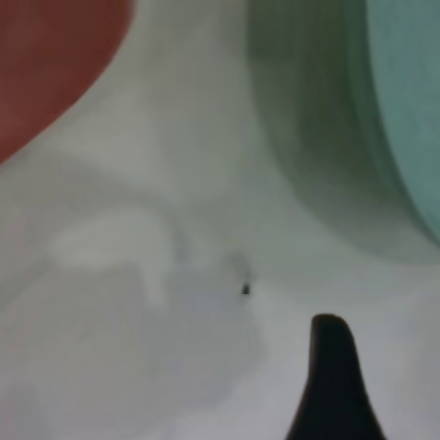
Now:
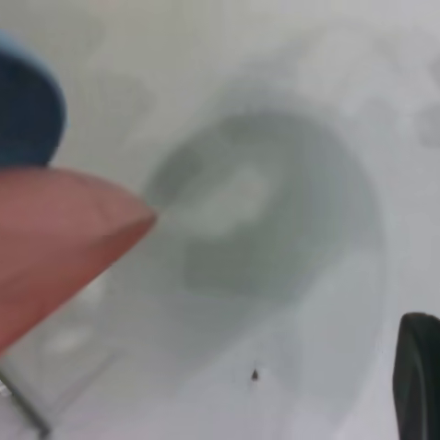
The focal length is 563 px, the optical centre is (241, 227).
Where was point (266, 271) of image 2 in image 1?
[273, 162]
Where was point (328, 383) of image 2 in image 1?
[330, 300]
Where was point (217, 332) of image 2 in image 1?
[206, 227]
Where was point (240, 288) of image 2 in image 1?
[239, 178]
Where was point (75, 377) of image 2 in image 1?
[25, 261]
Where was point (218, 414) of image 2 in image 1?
[198, 322]
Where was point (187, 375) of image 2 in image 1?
[166, 274]
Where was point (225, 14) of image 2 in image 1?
out of view
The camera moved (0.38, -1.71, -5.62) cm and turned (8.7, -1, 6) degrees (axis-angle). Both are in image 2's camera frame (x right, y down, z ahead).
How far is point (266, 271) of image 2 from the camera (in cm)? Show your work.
Same point in image 1: (273, 162)
Lens distortion: small
Without the rotation = (273, 162) rotated by (-8.7, 1, -6) degrees = (280, 244)
Shift in y = 244 − 271 = -27 px
Pixels from centre = 244 − 227 = 17 px
Depth = (focal length × move down − pixels from centre × move ahead) ÷ shift = (563 × (-1.71) − 17 × (-5.62)) ÷ (-27) = (-962.73 − (-95.54)) ÷ (-27) = -867.19 ÷ (-27) = 32.1 cm
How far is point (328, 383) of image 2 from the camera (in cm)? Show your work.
Same point in image 1: (330, 300)
Lens distortion: small
Without the rotation = (330, 300) rotated by (-8.7, 1, -6) degrees = (355, 379)
Shift in x = 355 − 328 = 27 px
Pixels from centre = 355 − 241 = 114 px
Depth = (focal length × move right − pixels from centre × move ahead) ÷ shift = (563 × 0.38 − 114 × (-5.62)) ÷ 27 = (213.94 − (-640.68)) ÷ 27 = 854.62 ÷ 27 = 31.7 cm
